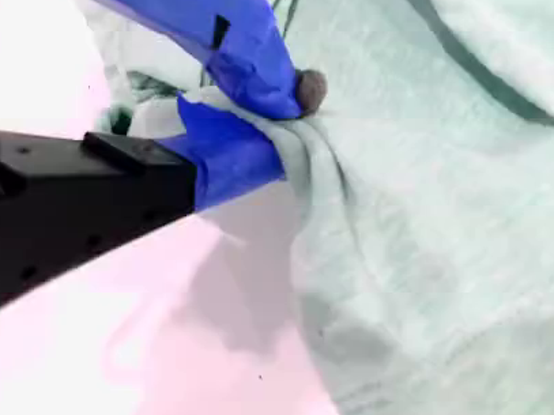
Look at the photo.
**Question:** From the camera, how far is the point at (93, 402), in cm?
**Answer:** 23.4 centimeters

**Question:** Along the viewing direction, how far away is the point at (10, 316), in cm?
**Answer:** 26.7 centimeters

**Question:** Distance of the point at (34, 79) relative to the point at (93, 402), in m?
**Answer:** 0.152 meters

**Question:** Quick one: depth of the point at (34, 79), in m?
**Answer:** 0.279 meters

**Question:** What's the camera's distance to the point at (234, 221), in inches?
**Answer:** 8.1 inches

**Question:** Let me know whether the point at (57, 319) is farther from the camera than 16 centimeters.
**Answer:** yes

